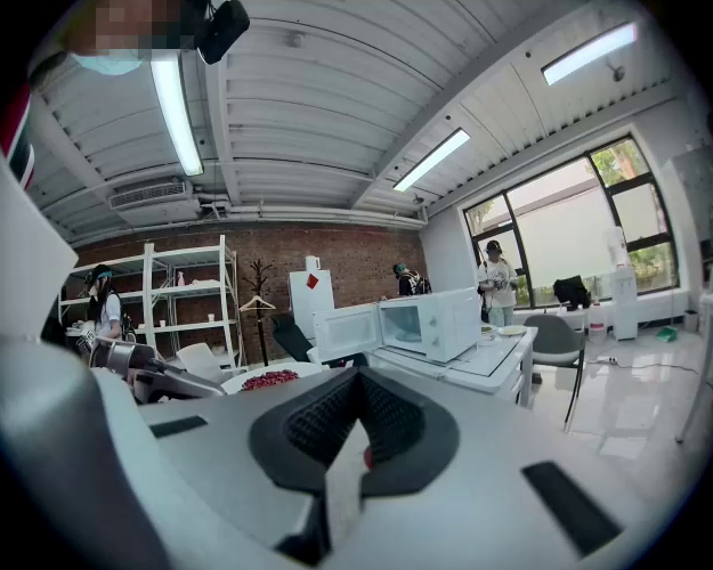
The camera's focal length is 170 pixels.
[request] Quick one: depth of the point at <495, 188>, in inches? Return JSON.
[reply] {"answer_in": 84.2}
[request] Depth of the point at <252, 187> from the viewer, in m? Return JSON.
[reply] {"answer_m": 1.969}
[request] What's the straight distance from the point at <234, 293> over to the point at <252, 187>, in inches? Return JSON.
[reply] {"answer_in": 58.4}
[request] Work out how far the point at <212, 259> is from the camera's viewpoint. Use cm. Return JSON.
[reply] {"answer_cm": 179.0}
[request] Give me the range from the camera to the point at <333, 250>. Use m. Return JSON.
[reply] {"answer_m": 2.822}
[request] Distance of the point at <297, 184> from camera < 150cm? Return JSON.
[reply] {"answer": false}
